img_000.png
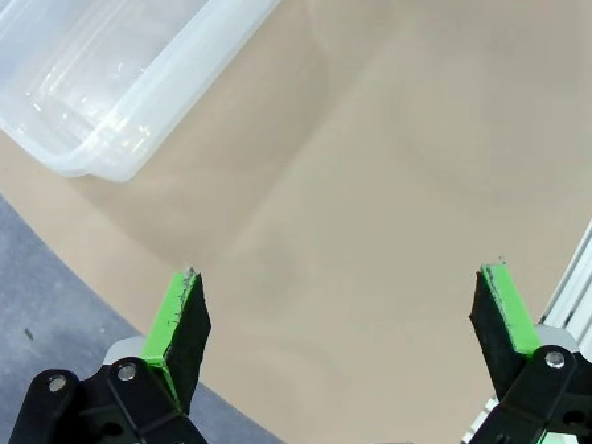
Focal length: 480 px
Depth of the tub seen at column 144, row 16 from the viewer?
45.5 centimeters
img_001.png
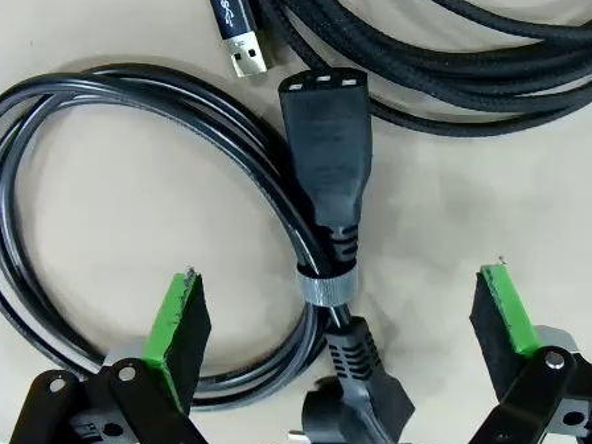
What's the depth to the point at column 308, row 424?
17.5 centimeters
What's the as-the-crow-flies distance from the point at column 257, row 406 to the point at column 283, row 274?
8.0 centimeters
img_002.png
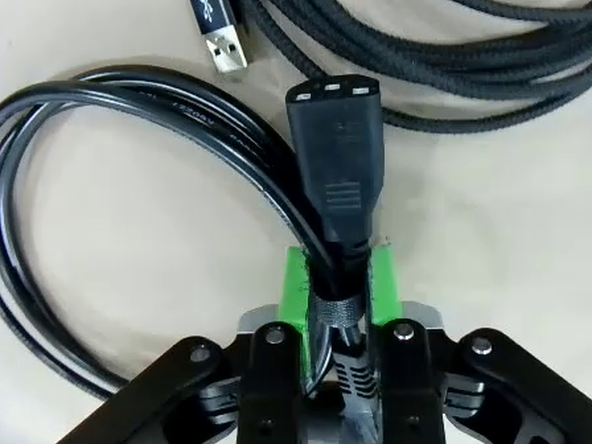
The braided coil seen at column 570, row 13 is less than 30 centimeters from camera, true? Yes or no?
yes
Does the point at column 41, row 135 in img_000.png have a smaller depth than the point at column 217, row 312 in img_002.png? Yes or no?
no
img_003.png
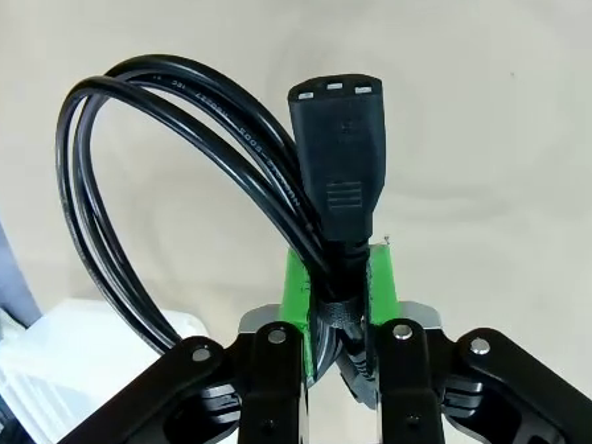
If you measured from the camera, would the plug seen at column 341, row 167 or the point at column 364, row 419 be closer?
the plug seen at column 341, row 167
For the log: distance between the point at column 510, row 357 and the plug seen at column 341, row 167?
6.3 centimeters
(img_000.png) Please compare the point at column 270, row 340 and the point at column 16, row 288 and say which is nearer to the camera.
the point at column 270, row 340
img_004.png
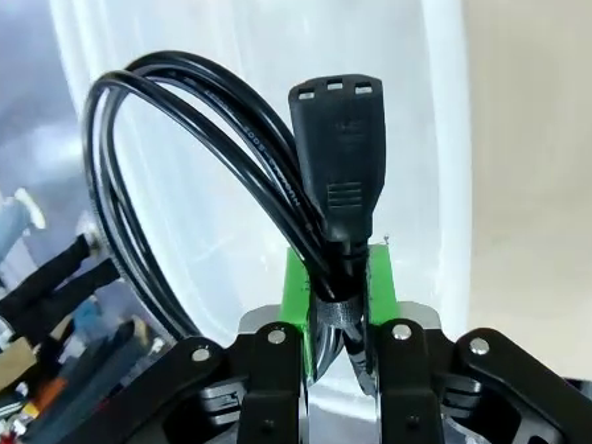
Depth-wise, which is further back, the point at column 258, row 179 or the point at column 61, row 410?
the point at column 61, row 410
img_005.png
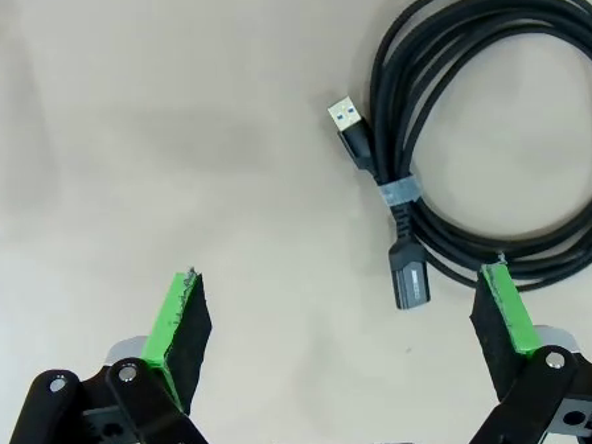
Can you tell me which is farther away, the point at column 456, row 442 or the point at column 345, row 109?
the point at column 456, row 442
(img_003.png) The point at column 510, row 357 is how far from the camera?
9.9 centimeters
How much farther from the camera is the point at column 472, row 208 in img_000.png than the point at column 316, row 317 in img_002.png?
25.5 centimeters
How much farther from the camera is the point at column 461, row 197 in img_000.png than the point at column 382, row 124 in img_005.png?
19.5 centimeters
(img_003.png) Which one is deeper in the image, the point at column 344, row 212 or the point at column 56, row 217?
the point at column 56, row 217
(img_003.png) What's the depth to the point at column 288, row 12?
26.2 centimeters
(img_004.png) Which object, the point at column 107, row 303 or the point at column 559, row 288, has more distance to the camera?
the point at column 107, row 303
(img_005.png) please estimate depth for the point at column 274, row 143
23.3 centimeters
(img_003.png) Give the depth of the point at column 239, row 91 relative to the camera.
13.7 centimeters
